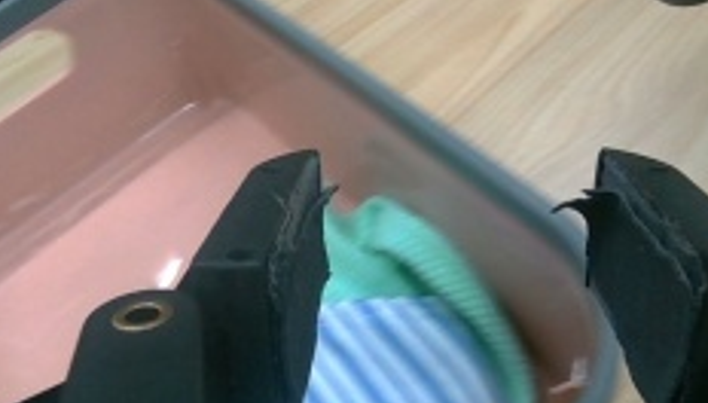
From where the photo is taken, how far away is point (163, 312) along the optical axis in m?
0.076

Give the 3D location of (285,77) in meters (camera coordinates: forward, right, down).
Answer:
(0.259, -0.026, -0.047)

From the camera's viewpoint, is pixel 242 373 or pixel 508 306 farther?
pixel 508 306

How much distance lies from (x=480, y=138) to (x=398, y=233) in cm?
8.4

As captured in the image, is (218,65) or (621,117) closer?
(621,117)

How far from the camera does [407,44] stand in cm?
33.2

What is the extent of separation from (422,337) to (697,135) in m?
0.142

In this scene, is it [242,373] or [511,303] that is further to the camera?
[511,303]

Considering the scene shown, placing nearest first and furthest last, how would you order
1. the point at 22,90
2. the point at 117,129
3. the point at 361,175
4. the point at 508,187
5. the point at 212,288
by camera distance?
the point at 212,288, the point at 508,187, the point at 361,175, the point at 22,90, the point at 117,129

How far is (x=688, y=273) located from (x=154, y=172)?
0.281m

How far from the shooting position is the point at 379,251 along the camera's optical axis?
22.5cm

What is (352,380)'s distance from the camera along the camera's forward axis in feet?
0.681

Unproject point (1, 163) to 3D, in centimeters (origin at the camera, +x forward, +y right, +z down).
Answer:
(30.2, -15.3, -1.6)

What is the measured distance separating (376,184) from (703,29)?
171 mm

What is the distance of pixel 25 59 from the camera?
1.027 ft

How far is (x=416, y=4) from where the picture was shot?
0.348 meters

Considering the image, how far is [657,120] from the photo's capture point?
10.37 inches

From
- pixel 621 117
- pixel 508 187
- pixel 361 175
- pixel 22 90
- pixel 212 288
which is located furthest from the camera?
pixel 22 90

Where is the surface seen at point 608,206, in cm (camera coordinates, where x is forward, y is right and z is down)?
(9.7, 3.9, 0.1)

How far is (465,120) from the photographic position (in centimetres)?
29.2

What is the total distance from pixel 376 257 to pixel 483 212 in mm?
60

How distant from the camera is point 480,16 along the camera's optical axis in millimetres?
330

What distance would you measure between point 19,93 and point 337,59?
0.172m
